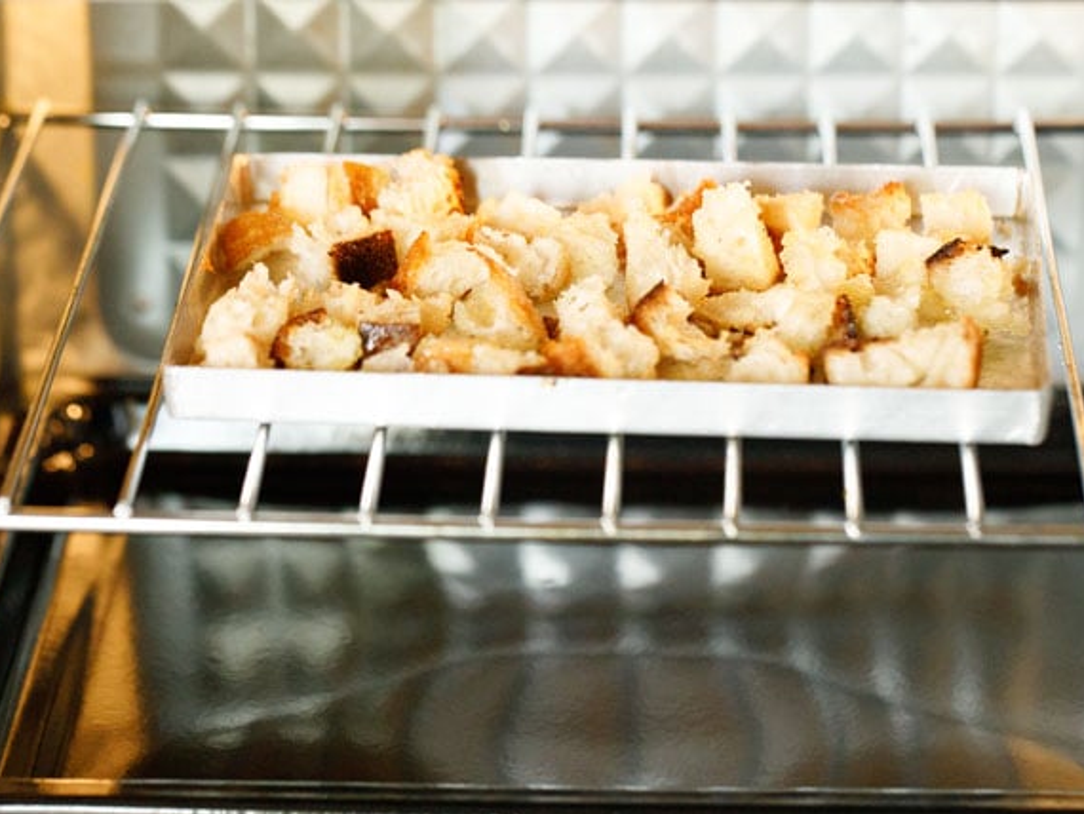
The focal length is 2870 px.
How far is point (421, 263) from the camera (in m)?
0.765
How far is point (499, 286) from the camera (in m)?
0.751
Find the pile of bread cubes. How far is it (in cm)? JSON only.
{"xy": [613, 282], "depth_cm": 78.4}
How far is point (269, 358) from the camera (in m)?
0.737
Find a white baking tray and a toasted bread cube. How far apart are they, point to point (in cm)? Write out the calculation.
White baking tray: pixel (626, 398), depth ~ 72.0 cm
Toasted bread cube: pixel (911, 358), depth ~ 71.9 cm
Difference across the image ~ 7.2 cm
Depth difference = 72.0 - 71.9 = 0.1 cm
Straight-line distance = sqrt(difference across the image**2 + depth difference**2) = sqrt(7.2**2 + 0.1**2) = 7.2 cm
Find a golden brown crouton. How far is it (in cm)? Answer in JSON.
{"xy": [605, 333], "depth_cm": 73.5}
